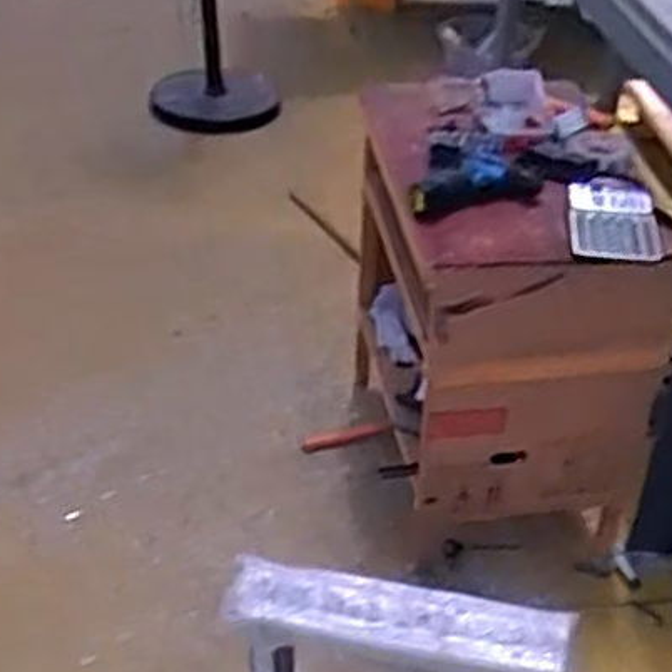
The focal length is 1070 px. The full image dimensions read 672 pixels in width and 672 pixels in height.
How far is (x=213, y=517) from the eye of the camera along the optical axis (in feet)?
6.96

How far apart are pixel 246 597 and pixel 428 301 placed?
1.701 feet

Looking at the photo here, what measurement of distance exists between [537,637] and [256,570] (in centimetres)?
42.3

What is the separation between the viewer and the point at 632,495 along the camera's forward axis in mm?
1948

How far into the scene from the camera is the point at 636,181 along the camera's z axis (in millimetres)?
1766

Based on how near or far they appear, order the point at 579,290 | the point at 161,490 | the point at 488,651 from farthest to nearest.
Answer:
the point at 161,490
the point at 579,290
the point at 488,651

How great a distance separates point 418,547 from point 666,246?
0.73m

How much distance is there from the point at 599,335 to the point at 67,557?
3.453 ft

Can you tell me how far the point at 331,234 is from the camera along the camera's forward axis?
2.95 metres

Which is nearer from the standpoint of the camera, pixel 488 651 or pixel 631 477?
pixel 488 651

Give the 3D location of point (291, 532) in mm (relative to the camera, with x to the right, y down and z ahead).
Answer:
(-85, 380, 2048)

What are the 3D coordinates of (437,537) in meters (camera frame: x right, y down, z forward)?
(0.191, 0.380, 1.981)

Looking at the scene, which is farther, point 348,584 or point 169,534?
point 169,534

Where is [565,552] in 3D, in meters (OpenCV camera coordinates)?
(0.444, 0.417, 2.010)

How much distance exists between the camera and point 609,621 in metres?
1.91

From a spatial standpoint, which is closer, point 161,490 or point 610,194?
point 610,194

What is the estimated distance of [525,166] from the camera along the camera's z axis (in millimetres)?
1790

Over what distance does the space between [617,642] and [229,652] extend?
0.70 metres

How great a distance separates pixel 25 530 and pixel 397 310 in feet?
2.88

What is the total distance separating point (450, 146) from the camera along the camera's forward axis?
1.74 metres

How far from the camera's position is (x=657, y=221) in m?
1.67

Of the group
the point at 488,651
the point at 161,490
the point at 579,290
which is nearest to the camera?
the point at 488,651

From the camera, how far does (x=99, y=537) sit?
2054mm
